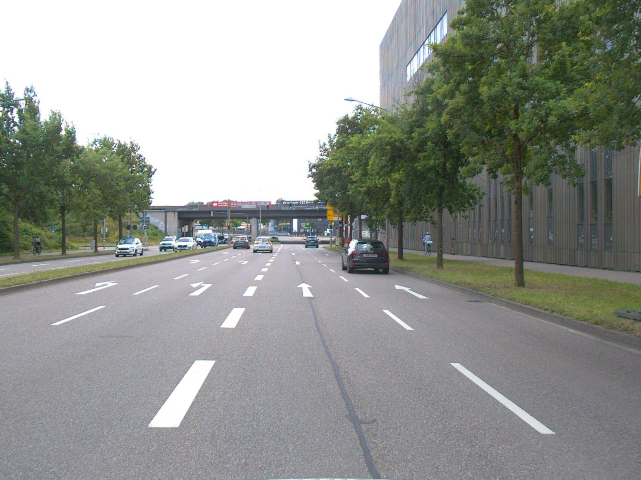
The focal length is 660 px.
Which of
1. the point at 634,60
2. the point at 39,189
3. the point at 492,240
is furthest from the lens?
the point at 39,189

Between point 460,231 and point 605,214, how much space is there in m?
22.7

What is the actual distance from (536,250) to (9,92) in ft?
120

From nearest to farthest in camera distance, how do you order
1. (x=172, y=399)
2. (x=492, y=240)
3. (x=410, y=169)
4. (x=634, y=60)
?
(x=172, y=399) < (x=634, y=60) < (x=410, y=169) < (x=492, y=240)

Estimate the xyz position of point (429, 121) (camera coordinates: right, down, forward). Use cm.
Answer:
(449, -466, 2719)

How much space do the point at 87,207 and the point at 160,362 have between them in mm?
56718

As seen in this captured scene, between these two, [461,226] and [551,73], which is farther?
[461,226]

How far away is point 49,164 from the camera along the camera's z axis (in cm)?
4637

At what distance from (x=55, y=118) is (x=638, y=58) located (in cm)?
4538

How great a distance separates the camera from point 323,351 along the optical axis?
8817mm

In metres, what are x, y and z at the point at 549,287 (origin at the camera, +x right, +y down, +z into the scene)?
(6.04, 1.20, 17.58)

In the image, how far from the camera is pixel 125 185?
6780 cm

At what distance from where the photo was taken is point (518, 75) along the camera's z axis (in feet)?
54.6

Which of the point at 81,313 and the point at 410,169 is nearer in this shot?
the point at 81,313

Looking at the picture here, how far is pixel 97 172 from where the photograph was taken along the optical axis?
186 ft

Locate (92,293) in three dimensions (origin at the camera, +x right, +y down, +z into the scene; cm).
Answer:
(-576, 131, 1653)

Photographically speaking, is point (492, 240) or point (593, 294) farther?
point (492, 240)

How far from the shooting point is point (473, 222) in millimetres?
47537

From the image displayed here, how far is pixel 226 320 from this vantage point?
11886 millimetres

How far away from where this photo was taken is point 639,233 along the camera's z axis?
997 inches

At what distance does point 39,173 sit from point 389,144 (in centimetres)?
2902

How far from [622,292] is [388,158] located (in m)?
14.6

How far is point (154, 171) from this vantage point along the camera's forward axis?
77278 millimetres
